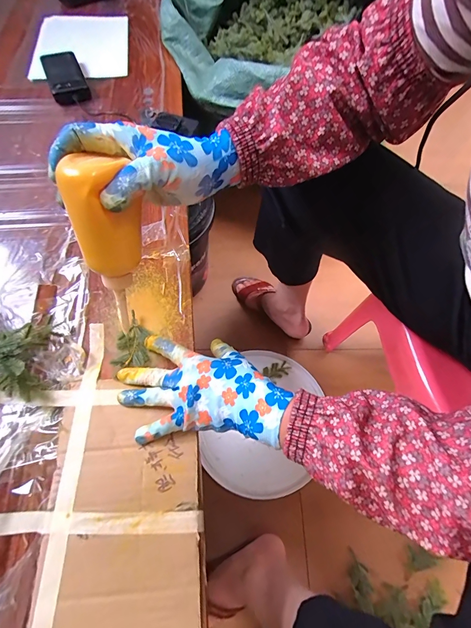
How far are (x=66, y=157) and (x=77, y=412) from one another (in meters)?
0.27

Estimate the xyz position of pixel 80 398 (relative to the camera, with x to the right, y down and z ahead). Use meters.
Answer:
(-0.180, 0.098, 0.364)

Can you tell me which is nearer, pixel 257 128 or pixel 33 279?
pixel 257 128

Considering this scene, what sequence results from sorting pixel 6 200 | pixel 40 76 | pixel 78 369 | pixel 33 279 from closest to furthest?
pixel 78 369 → pixel 33 279 → pixel 6 200 → pixel 40 76

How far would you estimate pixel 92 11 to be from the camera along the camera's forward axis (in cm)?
76.9

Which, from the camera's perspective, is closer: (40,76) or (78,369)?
(78,369)

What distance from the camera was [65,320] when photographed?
0.42 metres

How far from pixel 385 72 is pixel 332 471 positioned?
359 millimetres

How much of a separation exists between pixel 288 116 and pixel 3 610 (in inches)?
21.15

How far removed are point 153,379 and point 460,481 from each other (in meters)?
0.29

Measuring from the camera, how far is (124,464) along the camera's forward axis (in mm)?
336

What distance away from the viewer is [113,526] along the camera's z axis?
1.013 ft

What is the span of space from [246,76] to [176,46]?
240mm

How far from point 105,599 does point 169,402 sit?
0.18 metres

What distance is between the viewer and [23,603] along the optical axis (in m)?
0.29

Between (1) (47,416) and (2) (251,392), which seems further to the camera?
(1) (47,416)

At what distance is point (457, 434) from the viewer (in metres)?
0.25

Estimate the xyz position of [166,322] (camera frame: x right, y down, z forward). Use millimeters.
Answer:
(-93, 12, 423)

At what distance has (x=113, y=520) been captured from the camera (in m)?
0.31

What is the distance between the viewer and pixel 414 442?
0.837ft

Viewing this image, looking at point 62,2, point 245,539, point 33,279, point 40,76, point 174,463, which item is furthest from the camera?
point 62,2

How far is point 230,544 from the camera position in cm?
57.7

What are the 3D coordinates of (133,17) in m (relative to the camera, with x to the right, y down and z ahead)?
(-0.255, -0.738, 0.779)
